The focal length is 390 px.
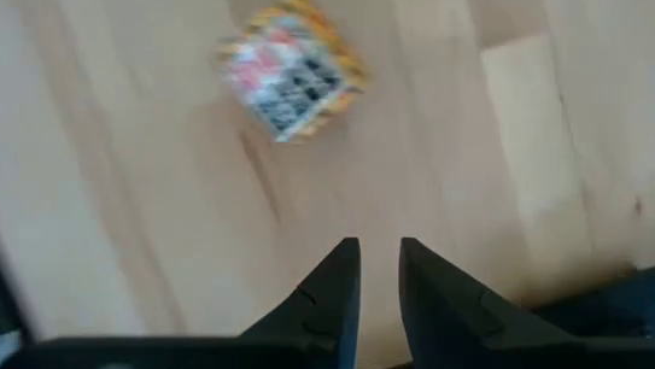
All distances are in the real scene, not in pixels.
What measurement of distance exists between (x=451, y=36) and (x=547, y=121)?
8.4 cm

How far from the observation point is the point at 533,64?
24.3 cm

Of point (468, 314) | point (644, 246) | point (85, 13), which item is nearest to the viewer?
point (468, 314)

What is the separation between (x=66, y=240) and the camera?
25.9 centimetres

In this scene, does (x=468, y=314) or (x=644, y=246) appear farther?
(x=644, y=246)

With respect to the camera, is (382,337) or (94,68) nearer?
(94,68)

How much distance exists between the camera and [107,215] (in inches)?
10.09

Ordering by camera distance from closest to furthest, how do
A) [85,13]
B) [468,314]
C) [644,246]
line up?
[468,314] < [85,13] < [644,246]

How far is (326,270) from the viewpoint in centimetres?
7.9

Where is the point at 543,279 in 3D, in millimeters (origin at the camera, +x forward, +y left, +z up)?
(264, -150, -66)

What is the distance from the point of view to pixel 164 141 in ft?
0.82

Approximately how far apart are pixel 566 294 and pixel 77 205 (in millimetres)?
334

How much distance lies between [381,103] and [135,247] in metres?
0.18

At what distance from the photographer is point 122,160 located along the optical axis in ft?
0.82

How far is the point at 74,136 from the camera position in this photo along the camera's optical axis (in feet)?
0.82

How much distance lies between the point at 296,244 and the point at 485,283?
0.20 meters

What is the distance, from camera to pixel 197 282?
26.3 centimetres

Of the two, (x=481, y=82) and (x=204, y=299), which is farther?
(x=204, y=299)

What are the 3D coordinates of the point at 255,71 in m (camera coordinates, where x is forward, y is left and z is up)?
(0.190, 0.035, 0.054)

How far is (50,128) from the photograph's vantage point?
0.25m

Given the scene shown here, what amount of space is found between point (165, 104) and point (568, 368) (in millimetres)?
250

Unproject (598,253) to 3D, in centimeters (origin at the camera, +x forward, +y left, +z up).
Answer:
(26.2, -18.9, -4.8)

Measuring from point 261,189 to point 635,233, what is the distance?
25.8 cm
